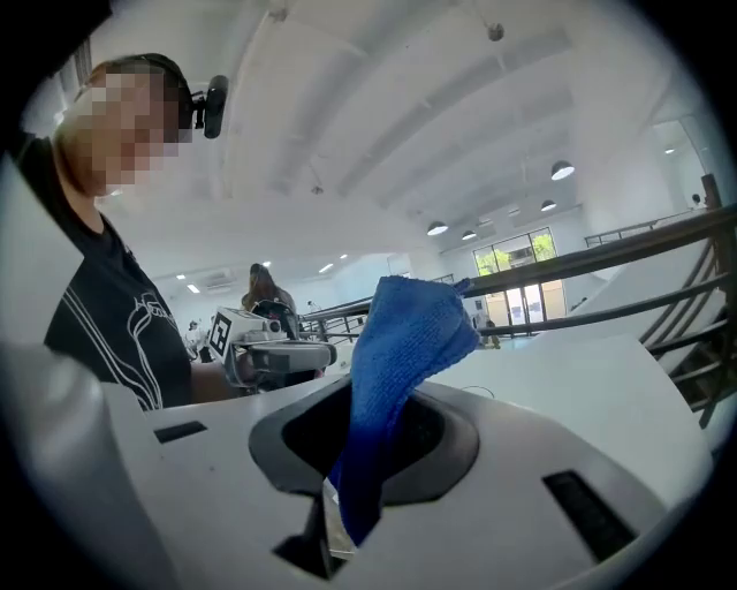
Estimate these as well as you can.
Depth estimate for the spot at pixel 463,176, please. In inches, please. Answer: 155.5
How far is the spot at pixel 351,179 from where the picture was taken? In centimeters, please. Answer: 365.5
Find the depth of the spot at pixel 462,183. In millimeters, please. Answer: 4230
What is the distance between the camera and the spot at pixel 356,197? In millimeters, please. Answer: 4351
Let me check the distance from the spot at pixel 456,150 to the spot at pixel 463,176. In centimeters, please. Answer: 104.7
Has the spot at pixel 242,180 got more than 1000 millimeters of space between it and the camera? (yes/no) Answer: Yes.
